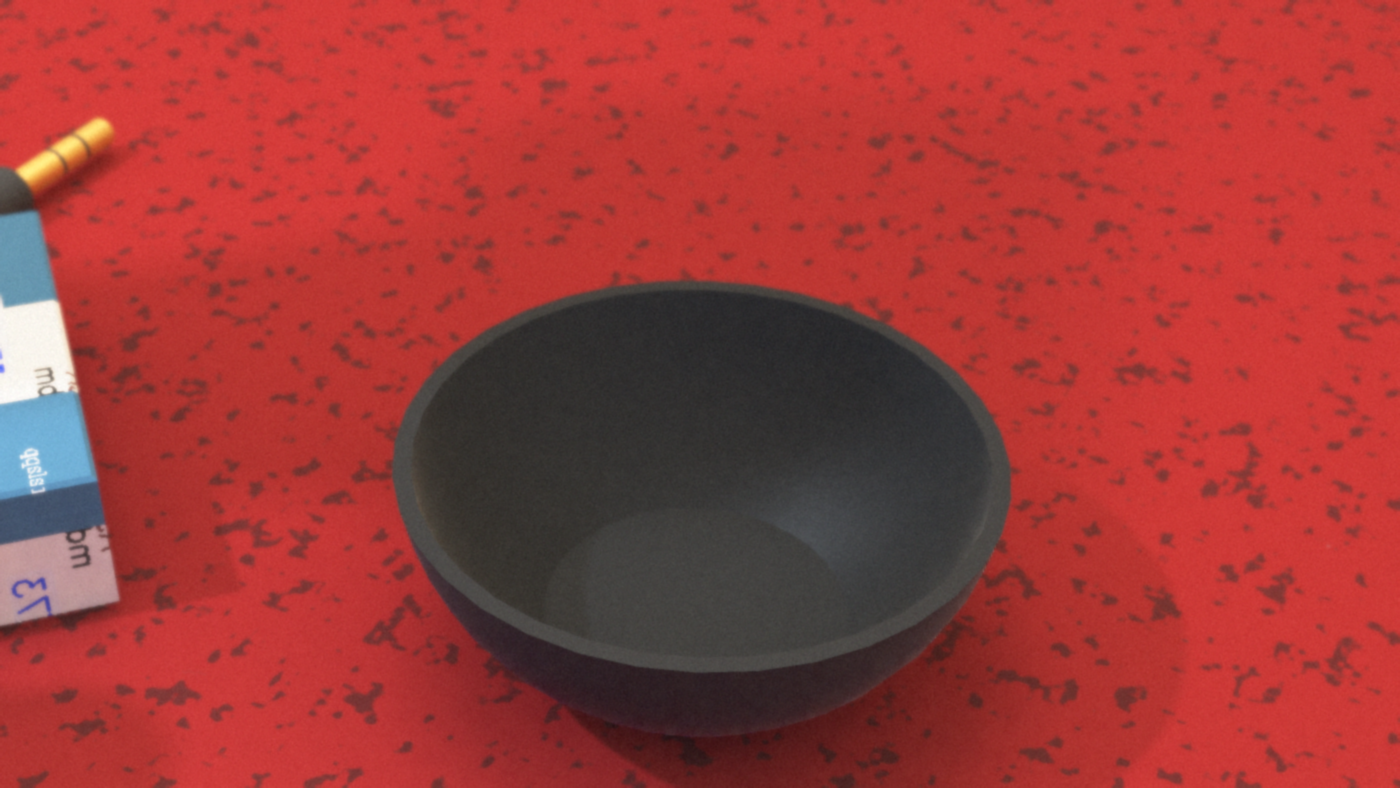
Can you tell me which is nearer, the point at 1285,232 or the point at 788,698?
the point at 788,698

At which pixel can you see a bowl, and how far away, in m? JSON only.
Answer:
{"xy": [700, 501], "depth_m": 0.377}

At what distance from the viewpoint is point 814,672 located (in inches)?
11.86

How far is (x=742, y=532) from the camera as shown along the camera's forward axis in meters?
0.372

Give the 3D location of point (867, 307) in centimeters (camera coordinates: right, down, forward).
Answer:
(3.5, -1.8, 43.6)

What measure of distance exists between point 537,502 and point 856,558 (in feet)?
0.185

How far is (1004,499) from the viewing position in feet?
1.081

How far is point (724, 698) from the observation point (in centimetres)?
30.2

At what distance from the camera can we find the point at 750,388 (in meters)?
0.378

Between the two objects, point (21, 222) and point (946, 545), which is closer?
point (946, 545)

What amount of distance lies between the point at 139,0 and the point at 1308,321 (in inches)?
11.76

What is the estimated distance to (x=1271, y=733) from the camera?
34.3cm

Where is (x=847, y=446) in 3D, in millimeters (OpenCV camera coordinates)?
(26, 9, 371)

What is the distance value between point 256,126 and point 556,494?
0.161 m

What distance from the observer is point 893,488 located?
0.363 m

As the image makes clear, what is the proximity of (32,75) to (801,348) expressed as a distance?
22.9 cm

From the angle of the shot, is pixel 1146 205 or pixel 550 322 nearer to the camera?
pixel 550 322

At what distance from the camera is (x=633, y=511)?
37.5 centimetres
